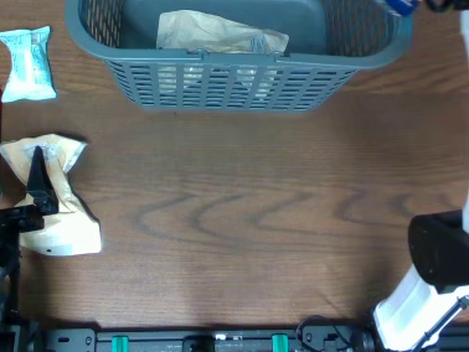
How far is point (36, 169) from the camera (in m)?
0.710
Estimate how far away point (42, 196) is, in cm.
70.2
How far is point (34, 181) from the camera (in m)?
0.695
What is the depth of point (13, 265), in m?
0.671
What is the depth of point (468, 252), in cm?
44.0
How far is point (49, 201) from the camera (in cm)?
70.2
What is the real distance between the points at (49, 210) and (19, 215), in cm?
6.2
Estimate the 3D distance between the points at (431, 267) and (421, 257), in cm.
1.8
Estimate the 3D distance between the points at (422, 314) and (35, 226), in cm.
46.2
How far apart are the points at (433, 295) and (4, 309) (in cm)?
45.5
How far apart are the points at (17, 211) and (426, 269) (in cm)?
45.0
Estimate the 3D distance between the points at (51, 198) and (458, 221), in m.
0.459
